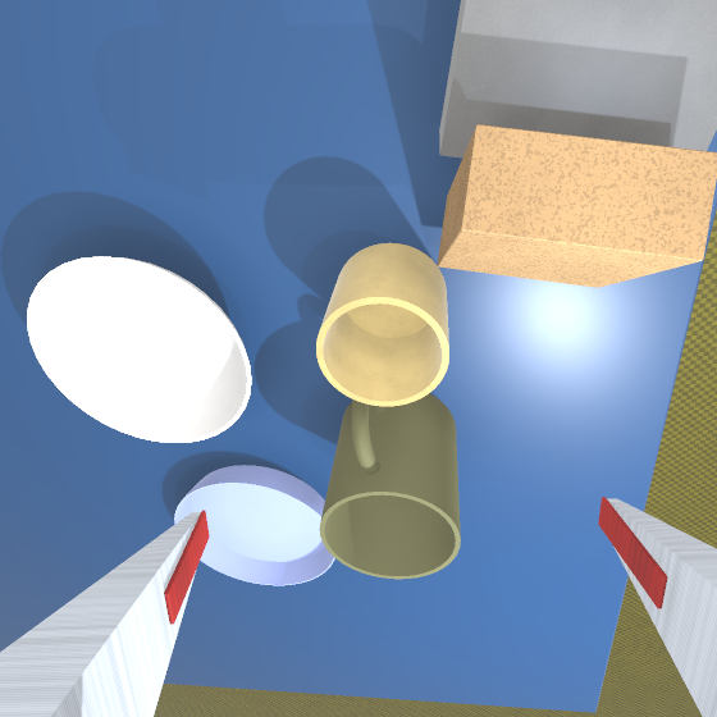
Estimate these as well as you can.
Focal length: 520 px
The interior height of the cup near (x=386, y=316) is 64 millimeters.
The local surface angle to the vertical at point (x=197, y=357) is 90 degrees.
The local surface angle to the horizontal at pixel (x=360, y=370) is 90 degrees.
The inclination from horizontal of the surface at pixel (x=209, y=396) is 41 degrees.
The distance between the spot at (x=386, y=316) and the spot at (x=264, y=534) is 263 millimeters.
